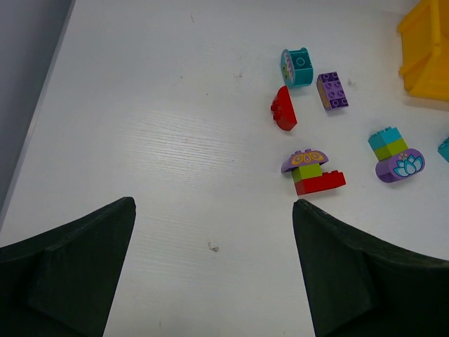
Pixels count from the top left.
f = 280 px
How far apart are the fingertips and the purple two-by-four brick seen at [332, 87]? 37 cm
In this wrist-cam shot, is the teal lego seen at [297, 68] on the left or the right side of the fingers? right
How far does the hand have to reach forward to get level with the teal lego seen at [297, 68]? 31 cm
